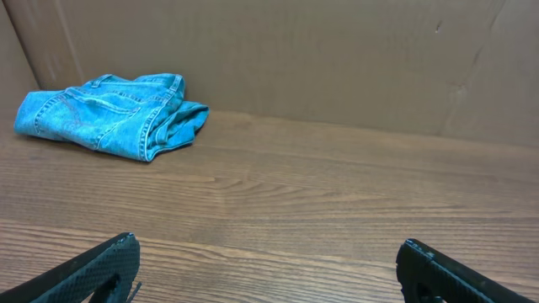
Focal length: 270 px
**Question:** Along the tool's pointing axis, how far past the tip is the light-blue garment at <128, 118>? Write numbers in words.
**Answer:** Thirty-five centimetres

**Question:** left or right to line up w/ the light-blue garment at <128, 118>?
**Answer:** Left

